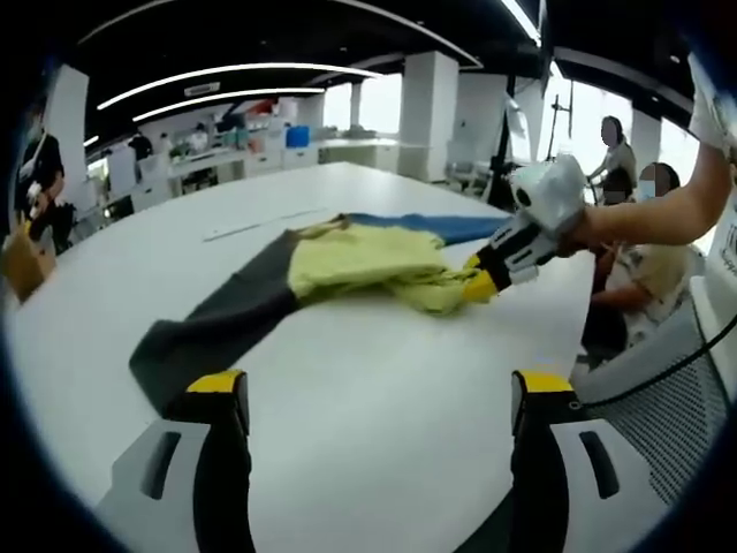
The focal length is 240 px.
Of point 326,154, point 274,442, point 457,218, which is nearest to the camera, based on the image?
point 274,442

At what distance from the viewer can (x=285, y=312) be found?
0.26 metres

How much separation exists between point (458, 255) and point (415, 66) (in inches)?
186.69

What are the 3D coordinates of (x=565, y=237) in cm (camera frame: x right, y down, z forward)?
(20.2, -3.6, 20.5)

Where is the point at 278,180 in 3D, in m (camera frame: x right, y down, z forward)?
(-0.378, -0.342, 0.820)

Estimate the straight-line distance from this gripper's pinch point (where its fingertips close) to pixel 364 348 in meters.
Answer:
0.11

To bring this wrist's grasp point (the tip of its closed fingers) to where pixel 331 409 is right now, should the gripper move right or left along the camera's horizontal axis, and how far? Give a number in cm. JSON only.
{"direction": "left", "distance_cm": 3.5}

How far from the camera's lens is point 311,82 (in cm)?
507.3

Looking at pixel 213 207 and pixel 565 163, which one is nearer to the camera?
pixel 565 163

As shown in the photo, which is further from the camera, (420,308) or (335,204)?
(335,204)

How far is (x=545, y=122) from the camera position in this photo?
299.7cm

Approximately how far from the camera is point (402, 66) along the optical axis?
12.825 feet

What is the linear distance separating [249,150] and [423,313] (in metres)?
2.72

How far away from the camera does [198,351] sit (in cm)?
18.7

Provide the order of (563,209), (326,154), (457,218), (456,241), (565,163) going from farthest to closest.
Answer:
(326,154) → (457,218) → (456,241) → (563,209) → (565,163)

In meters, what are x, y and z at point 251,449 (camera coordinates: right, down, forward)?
(-0.096, 0.135, 0.128)

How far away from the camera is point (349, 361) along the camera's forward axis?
21.3 centimetres

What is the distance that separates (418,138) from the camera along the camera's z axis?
12.729ft

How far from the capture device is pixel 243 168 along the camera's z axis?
193.3 cm

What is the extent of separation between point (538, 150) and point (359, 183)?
4327mm

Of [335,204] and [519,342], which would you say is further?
[335,204]

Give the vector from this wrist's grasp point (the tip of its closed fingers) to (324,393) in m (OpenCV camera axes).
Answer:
(-0.043, 0.051, 0.058)

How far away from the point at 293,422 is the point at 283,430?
0.01 meters

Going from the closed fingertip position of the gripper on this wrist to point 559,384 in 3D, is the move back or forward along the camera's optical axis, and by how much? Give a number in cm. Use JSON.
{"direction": "back", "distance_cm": 4.9}

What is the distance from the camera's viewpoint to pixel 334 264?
0.34 meters

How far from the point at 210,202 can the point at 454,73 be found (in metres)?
4.84

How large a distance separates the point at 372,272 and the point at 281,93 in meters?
7.19
